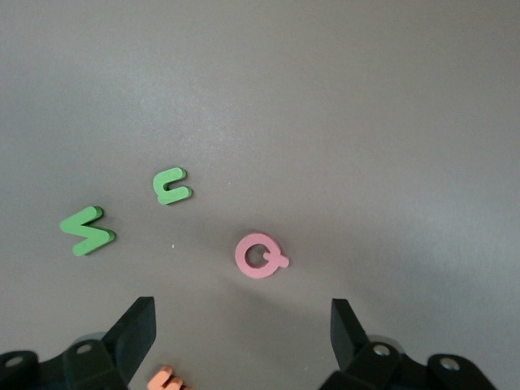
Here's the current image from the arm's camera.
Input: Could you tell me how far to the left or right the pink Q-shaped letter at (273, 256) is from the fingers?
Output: Right: 1.8 cm.
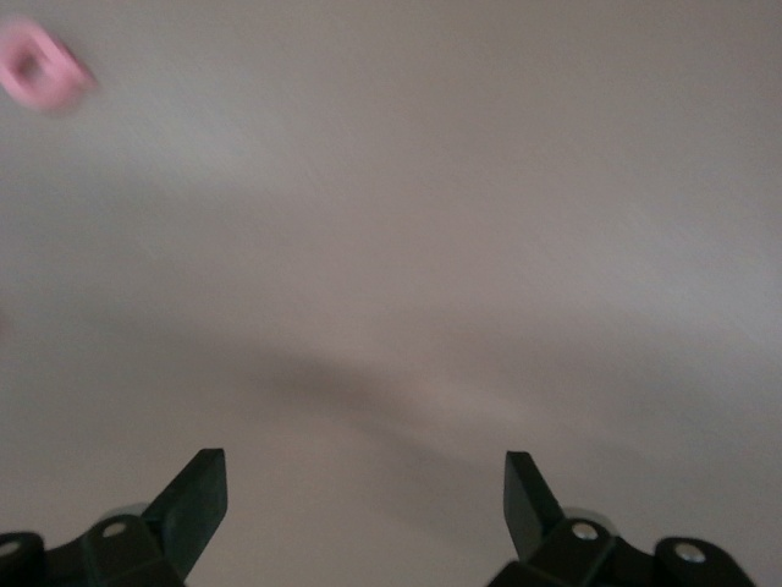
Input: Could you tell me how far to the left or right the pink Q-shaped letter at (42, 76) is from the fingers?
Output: Left: 15.4 cm.
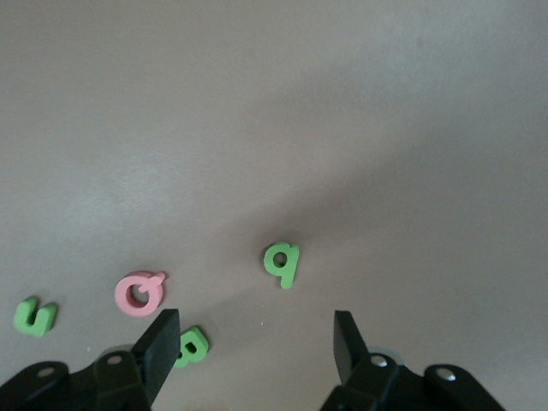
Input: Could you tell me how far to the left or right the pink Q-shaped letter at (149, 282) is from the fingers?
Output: Left: 8.2 cm.
